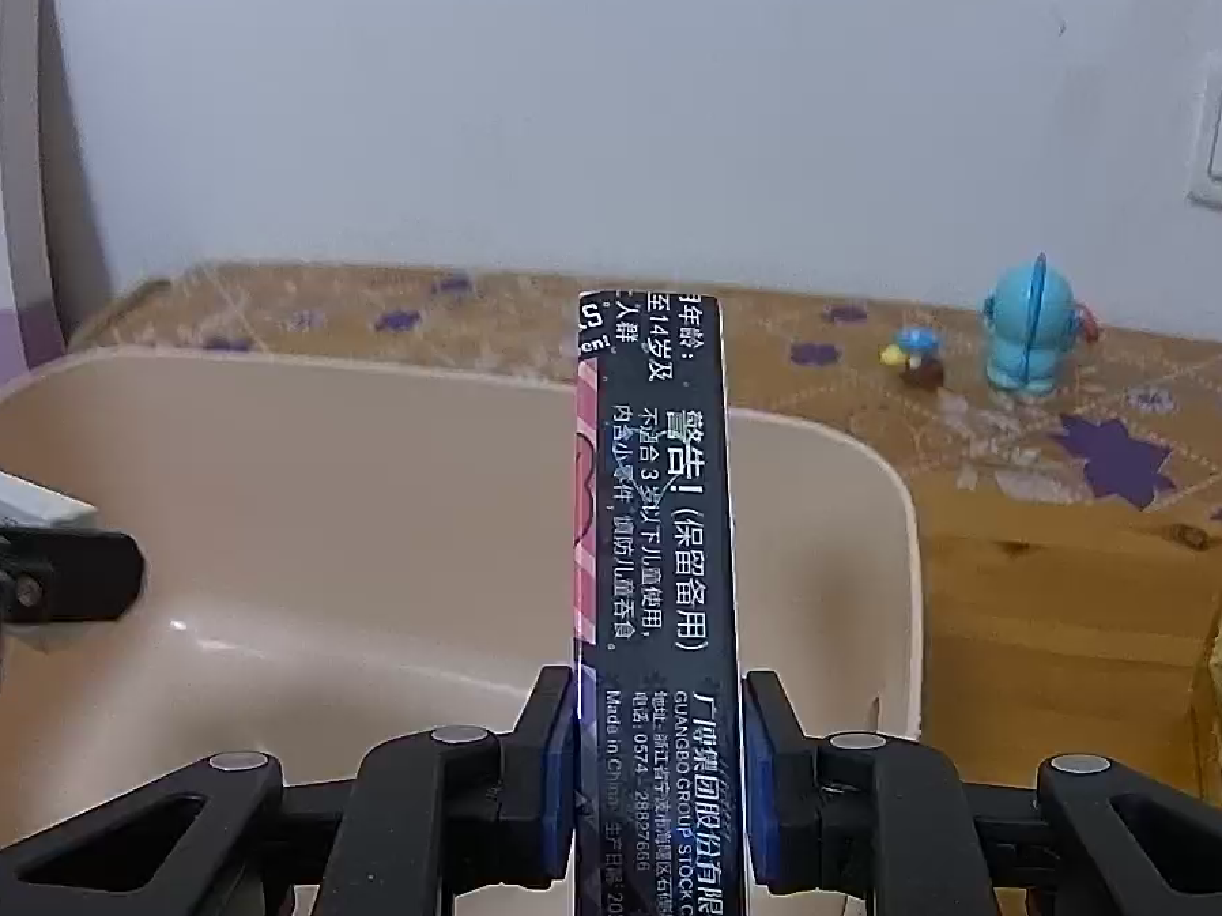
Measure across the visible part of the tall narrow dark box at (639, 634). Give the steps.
Real size ≈ 2.0 cm
Edges: (573, 635), (735, 634)
Size in the image = √((735 - 573)² + (635 - 634)²) = 162 px
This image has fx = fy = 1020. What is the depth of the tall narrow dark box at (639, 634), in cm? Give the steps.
Distance from the camera = focal length · real size / size in the image = 1020 · 2.0 / 162 = 12.6 cm
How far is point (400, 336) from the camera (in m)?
0.586
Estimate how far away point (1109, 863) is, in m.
0.071
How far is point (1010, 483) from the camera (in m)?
0.446
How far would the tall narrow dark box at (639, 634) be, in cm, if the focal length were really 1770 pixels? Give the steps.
Distance from the camera = focal length · real size / size in the image = 1770 · 2.0 / 162 = 21.9 cm
